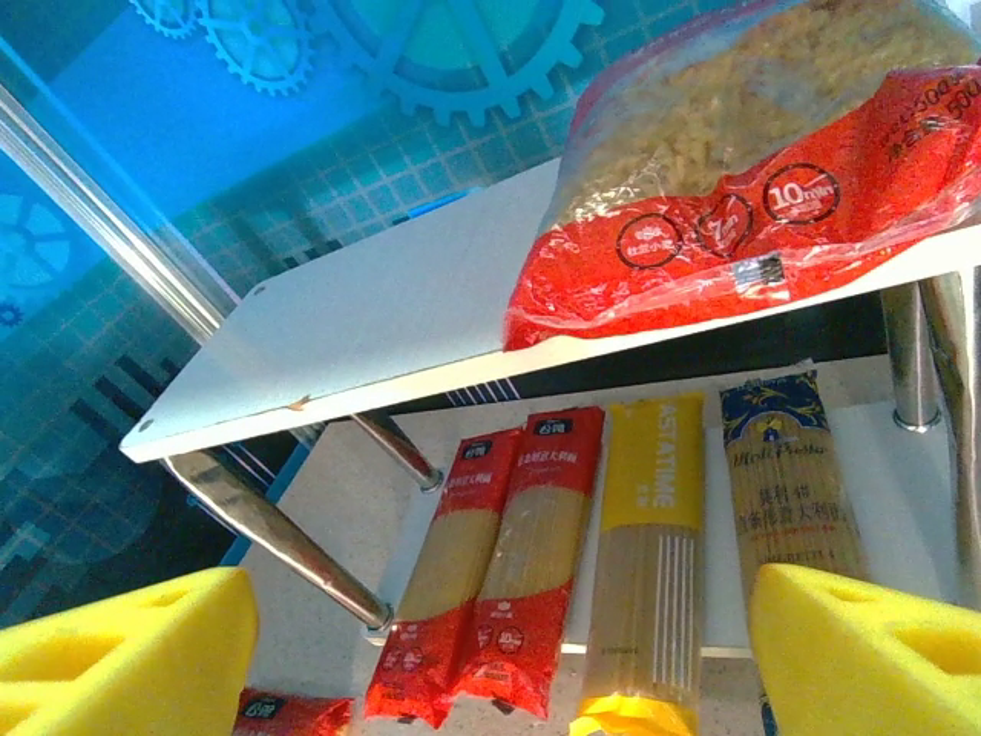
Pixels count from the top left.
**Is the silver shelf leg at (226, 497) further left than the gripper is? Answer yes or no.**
Yes

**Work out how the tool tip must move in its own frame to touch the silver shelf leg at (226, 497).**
8.1 in left, then 8.3 in down, then 11.6 in forward

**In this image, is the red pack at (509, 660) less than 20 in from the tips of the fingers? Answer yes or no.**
Yes

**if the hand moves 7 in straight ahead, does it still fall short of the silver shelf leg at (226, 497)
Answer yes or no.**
Yes

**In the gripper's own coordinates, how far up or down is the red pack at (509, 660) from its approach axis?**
12.0 in down

